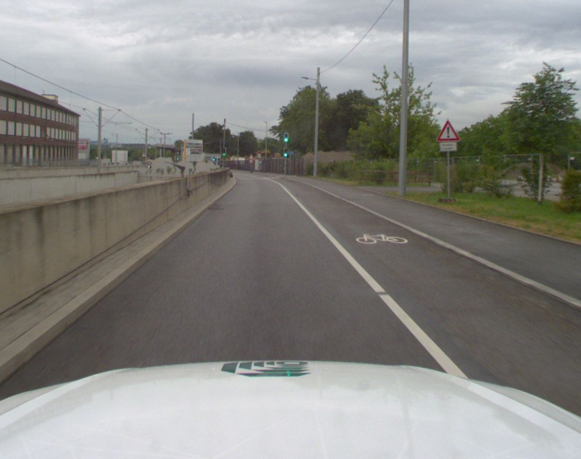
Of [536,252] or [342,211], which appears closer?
[536,252]

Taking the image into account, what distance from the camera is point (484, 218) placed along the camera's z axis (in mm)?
13876

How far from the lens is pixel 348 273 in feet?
24.5

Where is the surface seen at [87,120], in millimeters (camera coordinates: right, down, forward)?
(-21259, -11193, 52891)

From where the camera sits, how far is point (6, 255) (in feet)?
15.6

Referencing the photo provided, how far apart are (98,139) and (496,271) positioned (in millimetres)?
52156

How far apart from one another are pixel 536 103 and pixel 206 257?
1323 centimetres

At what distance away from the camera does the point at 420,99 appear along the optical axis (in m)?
57.1

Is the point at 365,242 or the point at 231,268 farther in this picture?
the point at 365,242

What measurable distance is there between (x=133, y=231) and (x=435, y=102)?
5421 centimetres

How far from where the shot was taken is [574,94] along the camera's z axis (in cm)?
1709

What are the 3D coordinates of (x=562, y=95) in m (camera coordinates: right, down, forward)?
(8.44, -4.18, 16.68)

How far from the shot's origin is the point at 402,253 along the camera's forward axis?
898 cm

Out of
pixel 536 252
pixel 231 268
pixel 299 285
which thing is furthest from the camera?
pixel 536 252

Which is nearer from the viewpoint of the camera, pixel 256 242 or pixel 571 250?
pixel 571 250

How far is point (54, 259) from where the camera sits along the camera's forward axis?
5.89m

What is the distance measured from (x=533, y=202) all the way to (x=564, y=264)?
10.6 meters

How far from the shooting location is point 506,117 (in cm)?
1720

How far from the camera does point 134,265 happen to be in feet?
24.9

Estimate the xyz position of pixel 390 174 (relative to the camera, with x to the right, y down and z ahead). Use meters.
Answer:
(6.57, -3.75, 35.79)

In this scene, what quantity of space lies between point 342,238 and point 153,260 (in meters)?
4.10

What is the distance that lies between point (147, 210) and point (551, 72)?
44.6ft

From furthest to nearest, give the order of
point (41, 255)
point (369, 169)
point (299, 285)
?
point (369, 169) > point (299, 285) > point (41, 255)
